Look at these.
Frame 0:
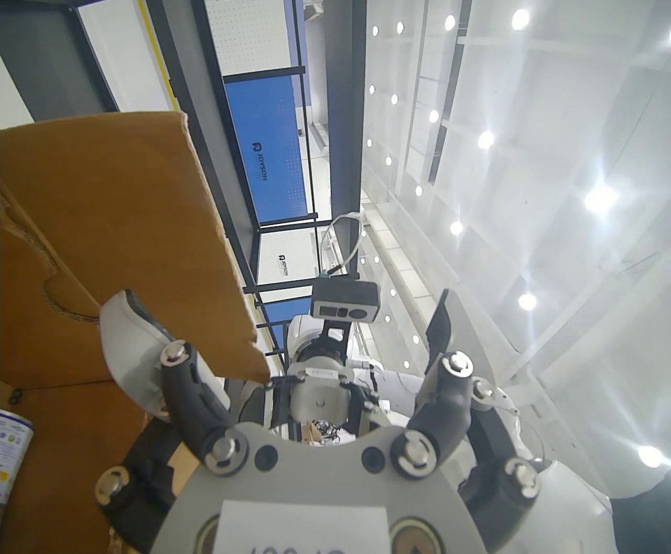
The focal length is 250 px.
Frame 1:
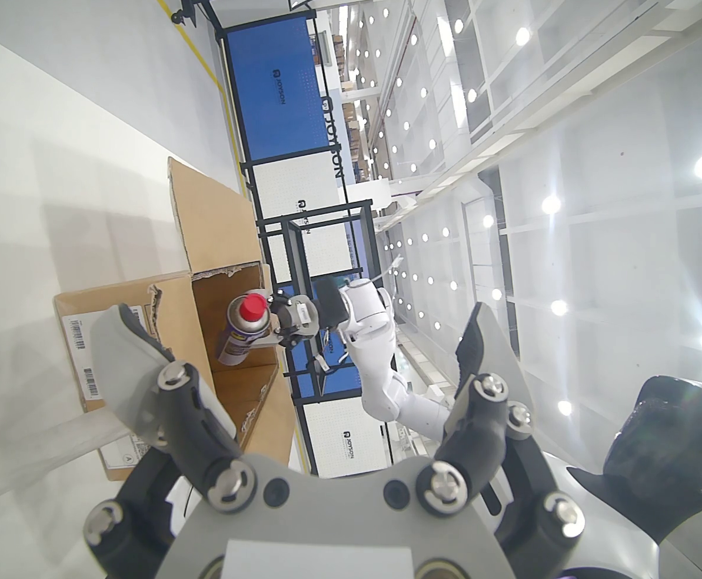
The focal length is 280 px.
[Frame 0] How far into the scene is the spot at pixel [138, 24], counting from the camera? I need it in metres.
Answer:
1.7m
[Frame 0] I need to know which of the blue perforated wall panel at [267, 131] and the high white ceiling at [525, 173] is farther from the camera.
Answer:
The high white ceiling
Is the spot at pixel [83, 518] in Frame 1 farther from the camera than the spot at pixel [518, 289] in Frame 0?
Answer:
No
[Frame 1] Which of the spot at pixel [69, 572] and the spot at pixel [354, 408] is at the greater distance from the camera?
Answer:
The spot at pixel [354, 408]
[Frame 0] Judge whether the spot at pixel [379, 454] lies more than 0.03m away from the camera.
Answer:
Yes
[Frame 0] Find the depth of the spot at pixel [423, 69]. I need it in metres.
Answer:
4.2m
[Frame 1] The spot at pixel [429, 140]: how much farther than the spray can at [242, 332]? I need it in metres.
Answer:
5.5m
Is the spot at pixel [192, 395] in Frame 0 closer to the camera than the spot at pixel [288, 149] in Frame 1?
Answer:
Yes
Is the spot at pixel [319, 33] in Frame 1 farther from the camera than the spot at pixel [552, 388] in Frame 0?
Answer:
No
